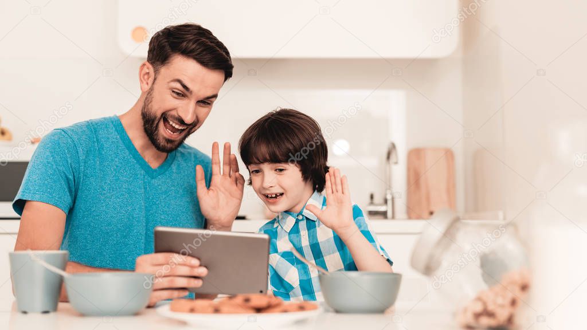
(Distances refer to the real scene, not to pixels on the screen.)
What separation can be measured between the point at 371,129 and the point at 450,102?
0.44 metres

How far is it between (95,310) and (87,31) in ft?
7.86

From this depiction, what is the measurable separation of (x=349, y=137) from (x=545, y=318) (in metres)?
2.34

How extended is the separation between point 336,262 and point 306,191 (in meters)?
0.27

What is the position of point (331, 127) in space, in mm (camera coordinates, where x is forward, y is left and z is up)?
(2881, -198, 195)

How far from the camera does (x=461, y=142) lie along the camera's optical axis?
9.50 ft

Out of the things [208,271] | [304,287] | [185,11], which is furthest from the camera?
[185,11]

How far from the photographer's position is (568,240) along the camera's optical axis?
2.04 feet

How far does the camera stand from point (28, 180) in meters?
1.37

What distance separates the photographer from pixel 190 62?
158cm

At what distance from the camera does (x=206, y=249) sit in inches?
37.7

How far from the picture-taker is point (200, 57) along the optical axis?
1.59m

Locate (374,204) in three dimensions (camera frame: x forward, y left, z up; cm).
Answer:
(276, -40, -20)

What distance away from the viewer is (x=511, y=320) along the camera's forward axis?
2.01 feet

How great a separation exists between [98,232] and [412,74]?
6.31 feet

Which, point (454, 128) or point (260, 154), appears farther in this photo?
point (454, 128)

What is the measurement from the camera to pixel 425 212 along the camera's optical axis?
8.90 ft

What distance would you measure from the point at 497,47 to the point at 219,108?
4.51 ft

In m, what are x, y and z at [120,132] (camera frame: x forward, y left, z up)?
(1.64, 0.51, 0.10)

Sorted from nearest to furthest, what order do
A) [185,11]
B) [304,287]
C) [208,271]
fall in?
[208,271], [304,287], [185,11]

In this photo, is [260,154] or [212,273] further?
[260,154]

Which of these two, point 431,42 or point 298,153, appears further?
point 431,42

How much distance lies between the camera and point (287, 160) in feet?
5.32
